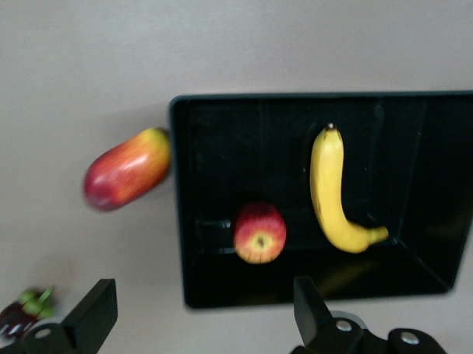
Query: Taking the red-and-yellow mango as zero, is the gripper's sideways error toward the camera's left or right?
Result: Right.
Query: Would the left arm have the shorter reach to the red-and-yellow mango, if arms stood at the photo's left and right edges?
Result: Yes.
